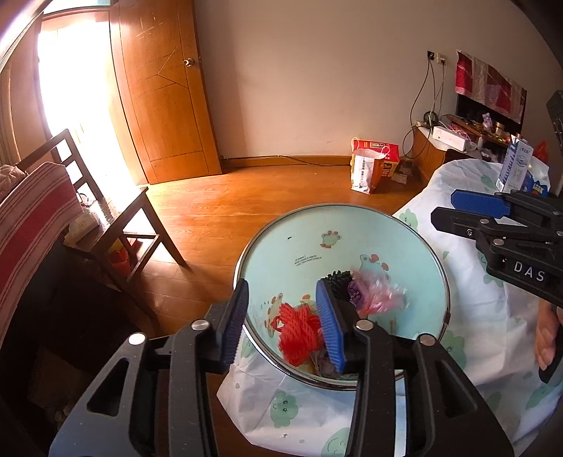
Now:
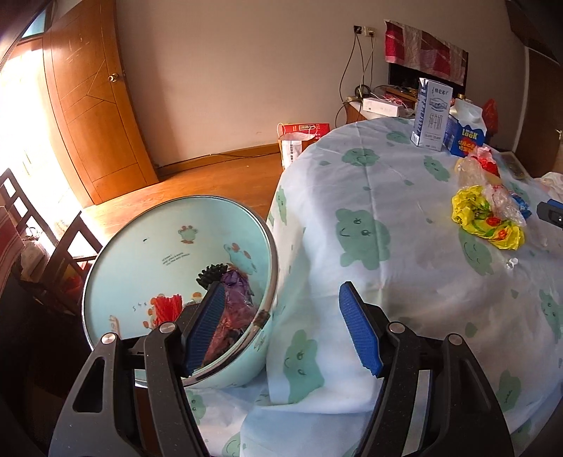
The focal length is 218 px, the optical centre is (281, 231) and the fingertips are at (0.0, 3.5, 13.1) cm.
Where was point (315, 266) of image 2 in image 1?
[462, 281]
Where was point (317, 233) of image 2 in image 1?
[464, 258]
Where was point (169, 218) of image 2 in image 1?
[316, 221]
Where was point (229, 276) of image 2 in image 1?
[356, 283]
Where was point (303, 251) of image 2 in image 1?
[449, 270]
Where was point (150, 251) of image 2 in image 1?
[290, 250]
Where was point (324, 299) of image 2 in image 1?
[471, 306]
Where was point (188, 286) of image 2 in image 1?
[305, 288]
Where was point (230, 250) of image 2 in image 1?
[365, 260]
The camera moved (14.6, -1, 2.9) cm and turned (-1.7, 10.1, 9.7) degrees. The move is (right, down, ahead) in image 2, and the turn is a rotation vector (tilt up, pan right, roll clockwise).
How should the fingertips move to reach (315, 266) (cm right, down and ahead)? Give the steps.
Match in image 1: (462, 281)
Lens distortion: too large to triangulate
Depth by eye: about 17.9 cm
Right of the camera = (x - centre x) * depth / focal length = (315 - 281) * 17.9 / 218 = 2.8 cm
Down from the camera = (y - centre y) * depth / focal length = (266 - 231) * 17.9 / 218 = 2.9 cm
From the fingertips = (right, down, depth) - fingertips = (2.8, 2.9, 17.9) - (0.0, 3.5, 13.1) = (2.8, -0.6, 4.8) cm
Is that point where the fingertips would close? no
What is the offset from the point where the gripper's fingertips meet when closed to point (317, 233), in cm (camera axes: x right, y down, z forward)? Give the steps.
Match in image 1: (464, 258)
Lens distortion: too large to triangulate
Depth by eye: about 18.8 cm
Right of the camera = (x - centre x) * depth / focal length = (317 - 281) * 18.8 / 218 = 3.1 cm
Down from the camera = (y - centre y) * depth / focal length = (233 - 231) * 18.8 / 218 = 0.2 cm
From the fingertips = (right, down, depth) - fingertips = (3.1, 0.2, 18.8) - (0.0, 3.5, 13.1) = (3.1, -3.3, 5.7) cm
Is that point where the fingertips would close? no
